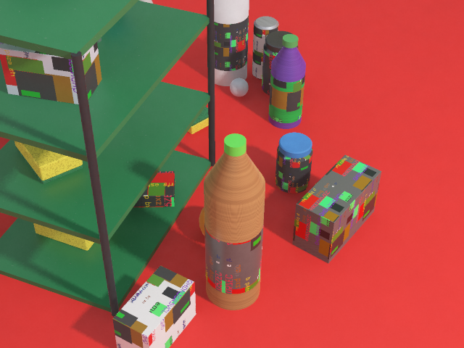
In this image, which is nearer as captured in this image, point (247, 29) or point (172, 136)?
point (172, 136)

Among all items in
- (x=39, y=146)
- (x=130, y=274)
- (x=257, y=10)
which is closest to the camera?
(x=39, y=146)

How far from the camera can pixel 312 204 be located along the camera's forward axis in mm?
1233

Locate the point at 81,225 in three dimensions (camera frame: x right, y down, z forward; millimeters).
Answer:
(-219, 75, 1099)

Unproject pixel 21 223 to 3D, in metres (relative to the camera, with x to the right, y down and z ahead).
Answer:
(-0.368, 0.087, 1.318)

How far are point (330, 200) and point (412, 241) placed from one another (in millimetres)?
182

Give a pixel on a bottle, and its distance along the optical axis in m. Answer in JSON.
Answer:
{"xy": [287, 85], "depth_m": 1.468}

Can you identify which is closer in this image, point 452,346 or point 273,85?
point 452,346

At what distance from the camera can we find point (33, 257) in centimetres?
126.1

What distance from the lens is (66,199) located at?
1138 mm

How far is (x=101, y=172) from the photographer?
1186 mm

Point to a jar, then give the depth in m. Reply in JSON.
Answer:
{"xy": [293, 162], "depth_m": 1.339}

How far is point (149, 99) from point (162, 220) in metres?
0.213

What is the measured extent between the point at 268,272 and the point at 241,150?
312 millimetres

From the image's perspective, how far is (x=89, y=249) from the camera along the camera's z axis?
127.5 cm

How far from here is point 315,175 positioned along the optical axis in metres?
1.434

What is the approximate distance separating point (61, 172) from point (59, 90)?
6.74 inches

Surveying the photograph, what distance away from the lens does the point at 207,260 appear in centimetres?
115.3

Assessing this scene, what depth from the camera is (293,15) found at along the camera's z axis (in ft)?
6.172
